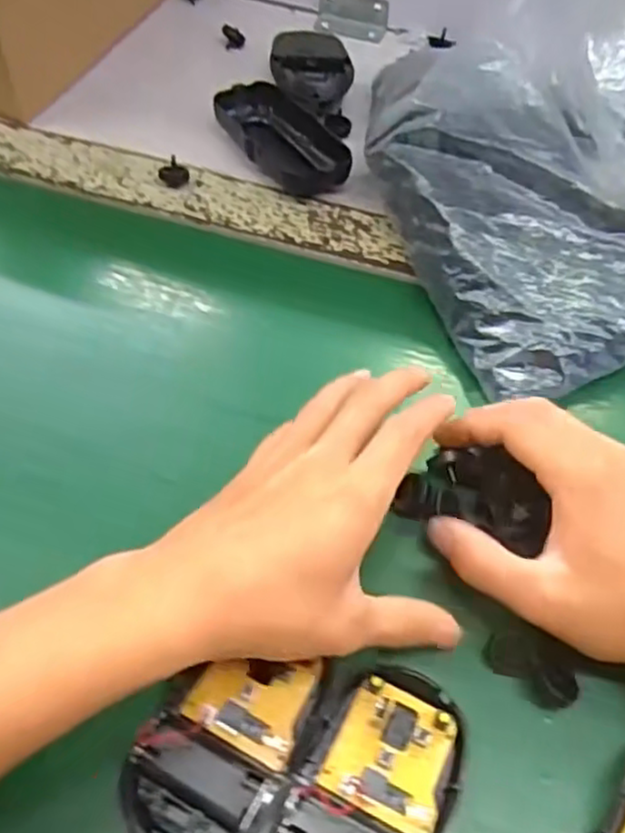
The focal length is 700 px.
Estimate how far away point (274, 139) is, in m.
0.466
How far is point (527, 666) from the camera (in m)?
0.290
